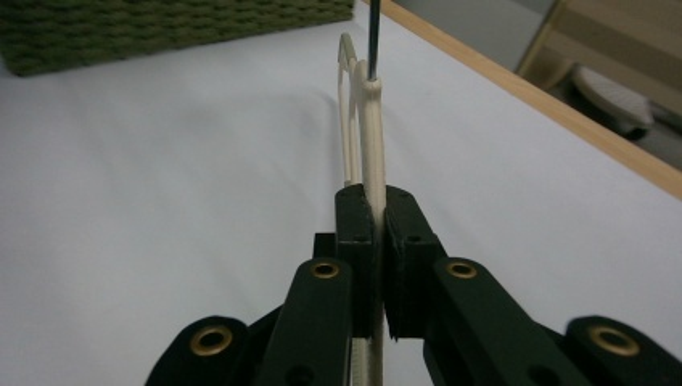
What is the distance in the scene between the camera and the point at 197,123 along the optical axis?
0.29 m

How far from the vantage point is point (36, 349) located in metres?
0.17

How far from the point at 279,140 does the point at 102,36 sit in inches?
7.51

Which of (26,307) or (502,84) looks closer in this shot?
(26,307)

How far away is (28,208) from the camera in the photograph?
21.7cm

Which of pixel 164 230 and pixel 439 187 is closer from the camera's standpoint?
pixel 164 230

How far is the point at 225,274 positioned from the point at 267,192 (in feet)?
0.23

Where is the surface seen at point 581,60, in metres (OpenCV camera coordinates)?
(0.853, -0.469, 1.227)

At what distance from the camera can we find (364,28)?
46.3cm

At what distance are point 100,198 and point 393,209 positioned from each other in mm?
220

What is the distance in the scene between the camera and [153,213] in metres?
0.23

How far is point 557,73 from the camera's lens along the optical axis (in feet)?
5.40

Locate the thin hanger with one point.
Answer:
(370,121)

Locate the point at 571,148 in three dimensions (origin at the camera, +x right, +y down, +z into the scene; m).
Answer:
(0.232, -0.044, 0.348)

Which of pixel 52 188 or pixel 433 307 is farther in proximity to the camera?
pixel 52 188

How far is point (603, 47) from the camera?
45.84 inches

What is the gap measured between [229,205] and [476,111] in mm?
271

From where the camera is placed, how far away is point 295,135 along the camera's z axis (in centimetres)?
30.0
